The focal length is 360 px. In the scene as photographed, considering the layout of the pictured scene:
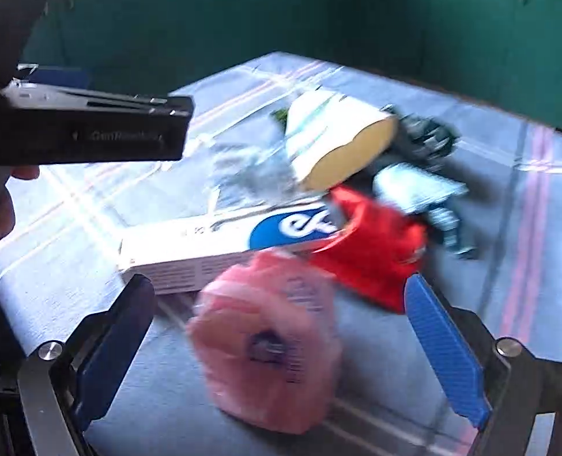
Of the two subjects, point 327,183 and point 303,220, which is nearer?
point 303,220

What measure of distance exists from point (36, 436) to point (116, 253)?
0.660ft

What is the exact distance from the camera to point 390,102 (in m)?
0.412

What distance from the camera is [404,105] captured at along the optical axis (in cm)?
40.5

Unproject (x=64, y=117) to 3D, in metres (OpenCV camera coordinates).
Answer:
(-0.072, -0.034, 0.097)

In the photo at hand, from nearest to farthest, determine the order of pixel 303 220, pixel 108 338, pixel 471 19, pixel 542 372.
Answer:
pixel 542 372 → pixel 108 338 → pixel 303 220 → pixel 471 19

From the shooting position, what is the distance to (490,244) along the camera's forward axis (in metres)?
0.236

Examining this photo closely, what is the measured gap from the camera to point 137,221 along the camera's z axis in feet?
0.847

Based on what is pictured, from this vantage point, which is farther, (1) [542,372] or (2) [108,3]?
(2) [108,3]

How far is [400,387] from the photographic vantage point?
167 mm

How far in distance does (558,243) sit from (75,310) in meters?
0.362

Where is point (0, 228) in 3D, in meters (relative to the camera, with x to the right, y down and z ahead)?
(-0.123, 0.005, 0.121)

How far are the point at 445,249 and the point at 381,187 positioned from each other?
6.6 cm

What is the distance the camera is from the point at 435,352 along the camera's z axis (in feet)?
0.302

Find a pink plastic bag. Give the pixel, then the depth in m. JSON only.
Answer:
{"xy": [267, 347], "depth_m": 0.128}

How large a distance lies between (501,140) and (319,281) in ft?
1.086

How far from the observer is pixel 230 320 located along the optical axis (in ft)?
0.425

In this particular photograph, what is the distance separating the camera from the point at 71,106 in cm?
9.9
